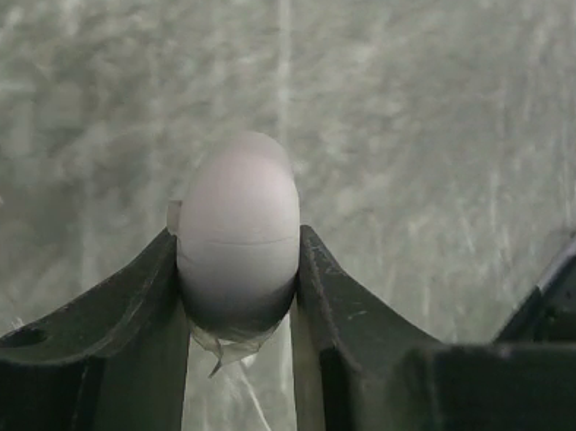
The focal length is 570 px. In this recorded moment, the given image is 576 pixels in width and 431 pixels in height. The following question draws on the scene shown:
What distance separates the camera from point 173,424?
112 millimetres

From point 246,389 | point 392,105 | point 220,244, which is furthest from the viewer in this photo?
point 392,105

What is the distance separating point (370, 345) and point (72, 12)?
0.614ft

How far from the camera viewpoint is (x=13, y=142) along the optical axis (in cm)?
19.9

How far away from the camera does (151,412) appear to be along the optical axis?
0.296 ft

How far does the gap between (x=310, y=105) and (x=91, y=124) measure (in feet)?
0.401

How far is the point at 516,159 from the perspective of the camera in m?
0.464

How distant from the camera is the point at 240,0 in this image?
0.262m

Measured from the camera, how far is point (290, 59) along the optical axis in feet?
0.941

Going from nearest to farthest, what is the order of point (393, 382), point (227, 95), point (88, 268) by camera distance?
point (393, 382) < point (88, 268) < point (227, 95)

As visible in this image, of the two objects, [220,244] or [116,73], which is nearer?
[220,244]

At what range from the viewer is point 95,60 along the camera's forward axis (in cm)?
21.6

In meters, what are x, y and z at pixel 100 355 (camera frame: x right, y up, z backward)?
(-0.021, -0.016, -0.066)

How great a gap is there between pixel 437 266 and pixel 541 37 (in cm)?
23.9

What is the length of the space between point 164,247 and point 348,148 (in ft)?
0.710

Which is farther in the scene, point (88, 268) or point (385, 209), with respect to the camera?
point (385, 209)

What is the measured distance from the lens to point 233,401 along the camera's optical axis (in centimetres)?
27.9

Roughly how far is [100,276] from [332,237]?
0.136 meters

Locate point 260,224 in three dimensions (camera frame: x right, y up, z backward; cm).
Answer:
(-0.5, -0.2, -11.2)

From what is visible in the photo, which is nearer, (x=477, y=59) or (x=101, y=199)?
(x=101, y=199)

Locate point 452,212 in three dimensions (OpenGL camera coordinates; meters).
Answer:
(0.114, 0.003, -0.403)

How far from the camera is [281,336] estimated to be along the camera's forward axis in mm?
298

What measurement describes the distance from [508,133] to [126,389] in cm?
43.4
